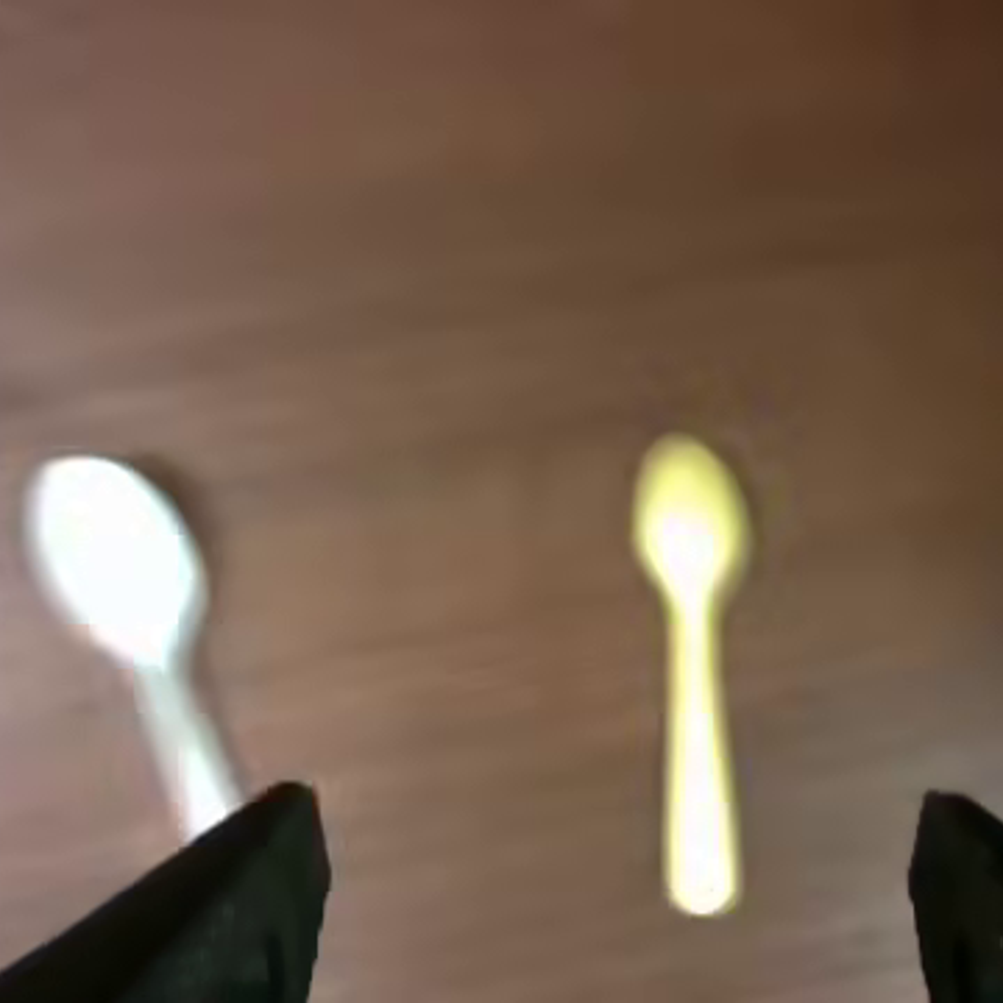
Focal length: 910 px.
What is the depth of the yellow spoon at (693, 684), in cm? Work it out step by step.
Real size: about 16.0 cm
Edge pixels: (693, 438), (693, 912)
Apparent size = 912 - 438 = 474 px
Distance = focal length * real size / apparent size = 910 * 16.0 / 474 = 30.7 cm
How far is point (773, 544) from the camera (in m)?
0.310
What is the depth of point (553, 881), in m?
0.302
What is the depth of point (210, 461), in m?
0.293
